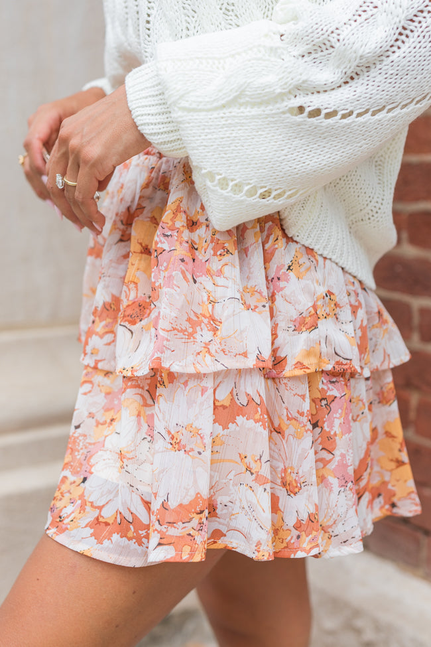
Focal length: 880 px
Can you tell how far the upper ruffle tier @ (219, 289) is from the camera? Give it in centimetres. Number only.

84.8

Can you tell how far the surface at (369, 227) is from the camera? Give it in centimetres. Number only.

94.8

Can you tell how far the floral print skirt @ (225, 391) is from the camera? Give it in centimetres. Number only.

84.8

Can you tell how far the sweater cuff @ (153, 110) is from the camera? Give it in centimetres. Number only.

80.3

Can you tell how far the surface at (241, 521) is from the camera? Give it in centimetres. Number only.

85.3

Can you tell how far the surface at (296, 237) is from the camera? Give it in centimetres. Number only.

88.9

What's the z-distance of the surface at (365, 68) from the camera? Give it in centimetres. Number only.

79.2

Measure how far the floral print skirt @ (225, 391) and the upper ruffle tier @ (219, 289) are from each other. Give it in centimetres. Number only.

9.8

